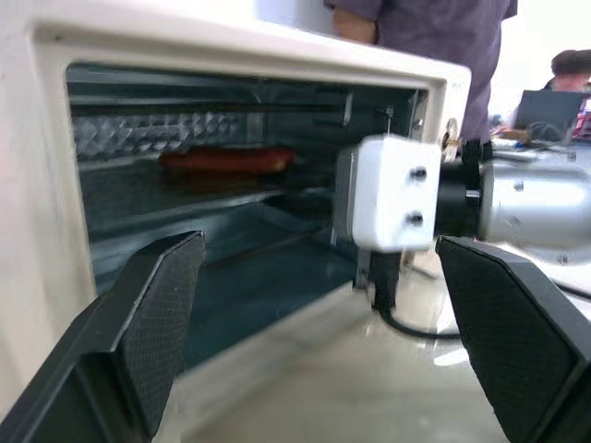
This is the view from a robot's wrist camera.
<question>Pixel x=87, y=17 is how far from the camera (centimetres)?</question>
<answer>Approx. 10.2 centimetres</answer>
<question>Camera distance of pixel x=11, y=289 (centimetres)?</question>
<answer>Approx. 11.7 centimetres</answer>
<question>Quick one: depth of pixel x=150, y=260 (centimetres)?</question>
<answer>Approx. 7.5 centimetres</answer>
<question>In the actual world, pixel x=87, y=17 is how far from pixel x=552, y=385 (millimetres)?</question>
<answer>Approx. 140 millimetres</answer>
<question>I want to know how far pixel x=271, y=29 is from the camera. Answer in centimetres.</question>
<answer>Approx. 14.5 centimetres</answer>
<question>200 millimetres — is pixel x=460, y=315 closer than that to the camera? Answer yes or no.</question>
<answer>Yes</answer>
